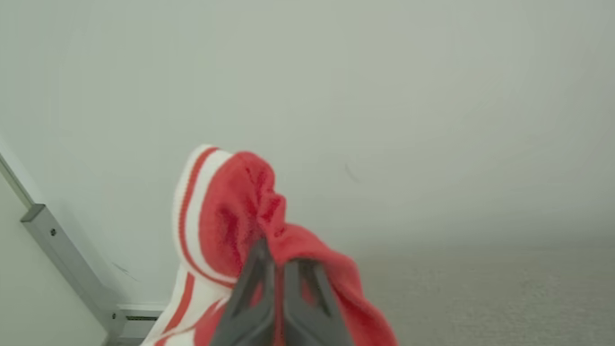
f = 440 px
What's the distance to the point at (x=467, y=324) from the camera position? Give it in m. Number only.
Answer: 0.386
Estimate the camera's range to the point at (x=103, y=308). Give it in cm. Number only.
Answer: 71.5
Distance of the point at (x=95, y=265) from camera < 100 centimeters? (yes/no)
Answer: Yes.
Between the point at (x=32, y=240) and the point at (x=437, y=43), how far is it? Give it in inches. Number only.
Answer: 23.4
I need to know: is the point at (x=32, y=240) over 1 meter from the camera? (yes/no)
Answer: No.
